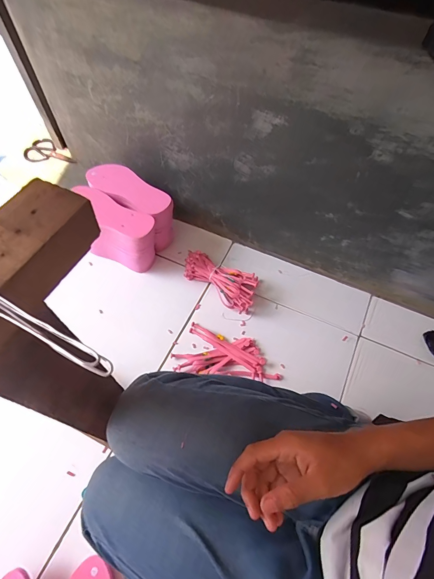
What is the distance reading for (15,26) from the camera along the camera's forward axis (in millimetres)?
691

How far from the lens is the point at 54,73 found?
29.29 inches

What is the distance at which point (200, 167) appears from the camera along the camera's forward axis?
77.4 centimetres

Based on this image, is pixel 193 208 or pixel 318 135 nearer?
pixel 318 135

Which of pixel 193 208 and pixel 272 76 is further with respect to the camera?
pixel 193 208

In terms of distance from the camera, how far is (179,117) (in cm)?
69.2

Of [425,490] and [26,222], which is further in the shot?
[425,490]

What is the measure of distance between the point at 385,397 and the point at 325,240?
0.37 metres

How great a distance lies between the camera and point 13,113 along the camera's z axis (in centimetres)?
144.7

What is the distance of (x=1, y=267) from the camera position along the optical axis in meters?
0.21

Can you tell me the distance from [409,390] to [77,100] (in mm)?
1019

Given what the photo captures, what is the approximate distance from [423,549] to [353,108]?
566 millimetres

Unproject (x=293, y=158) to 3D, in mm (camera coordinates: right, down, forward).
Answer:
(151, -259, 637)

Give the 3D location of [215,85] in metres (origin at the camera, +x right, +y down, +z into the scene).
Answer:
(-0.003, -0.374, 0.591)

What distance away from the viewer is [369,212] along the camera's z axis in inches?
25.58

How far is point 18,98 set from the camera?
1.49 meters

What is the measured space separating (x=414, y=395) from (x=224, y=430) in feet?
1.75

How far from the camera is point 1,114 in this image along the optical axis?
153.6 centimetres

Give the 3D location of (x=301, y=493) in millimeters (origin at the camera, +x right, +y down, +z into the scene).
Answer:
(80, 193, 304)

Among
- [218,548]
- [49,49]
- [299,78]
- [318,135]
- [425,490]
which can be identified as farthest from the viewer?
[49,49]

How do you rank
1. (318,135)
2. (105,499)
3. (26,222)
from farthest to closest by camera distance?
(318,135) > (105,499) > (26,222)

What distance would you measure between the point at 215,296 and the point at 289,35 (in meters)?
0.54

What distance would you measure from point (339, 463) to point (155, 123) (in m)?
0.73
